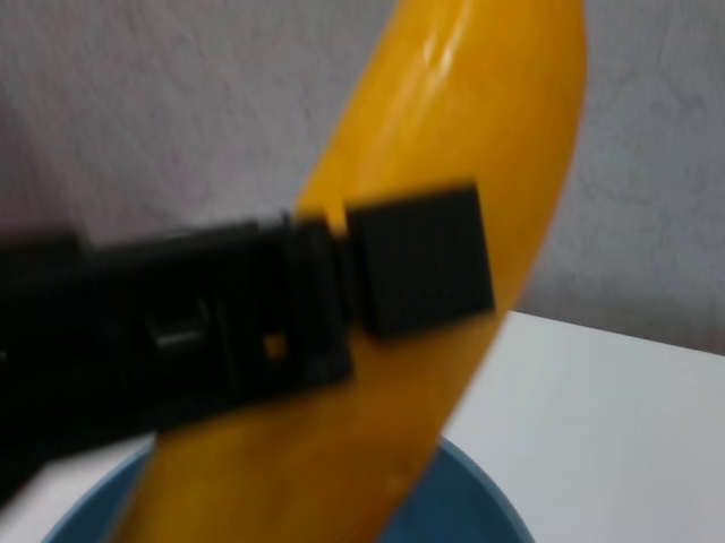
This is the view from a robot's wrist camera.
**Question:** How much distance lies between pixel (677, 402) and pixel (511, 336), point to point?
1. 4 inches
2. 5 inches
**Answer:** 2.

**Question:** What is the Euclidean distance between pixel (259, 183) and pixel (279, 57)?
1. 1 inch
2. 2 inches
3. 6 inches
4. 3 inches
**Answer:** 3.

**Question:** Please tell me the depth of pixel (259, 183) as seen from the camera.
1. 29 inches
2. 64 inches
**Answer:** 1.

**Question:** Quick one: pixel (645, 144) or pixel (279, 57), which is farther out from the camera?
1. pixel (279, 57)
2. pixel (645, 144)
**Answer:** 1.

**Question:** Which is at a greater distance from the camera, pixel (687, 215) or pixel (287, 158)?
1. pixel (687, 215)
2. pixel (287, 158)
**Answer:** 2.

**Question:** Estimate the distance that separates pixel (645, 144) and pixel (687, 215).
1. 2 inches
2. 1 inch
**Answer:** 1.

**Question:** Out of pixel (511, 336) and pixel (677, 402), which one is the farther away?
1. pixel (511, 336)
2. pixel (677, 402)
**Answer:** 1.

